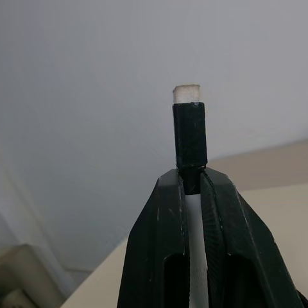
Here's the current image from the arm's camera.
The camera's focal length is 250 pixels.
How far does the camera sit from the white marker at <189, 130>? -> The distance from the camera to the white marker at <189, 130> is 9.4 cm.
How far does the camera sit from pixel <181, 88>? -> The distance from the camera to pixel <181, 88> is 9.5 cm.
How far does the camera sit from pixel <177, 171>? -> The distance from the camera to pixel <177, 171> is 9.7 cm.
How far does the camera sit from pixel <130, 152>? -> The distance from the camera to pixel <130, 152> is 80.6 cm.
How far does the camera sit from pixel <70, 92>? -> The distance from the camera to pixel <70, 92> is 81.3 cm.
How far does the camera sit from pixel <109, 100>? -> The distance from the camera to pixel <109, 100> is 77.5 cm.
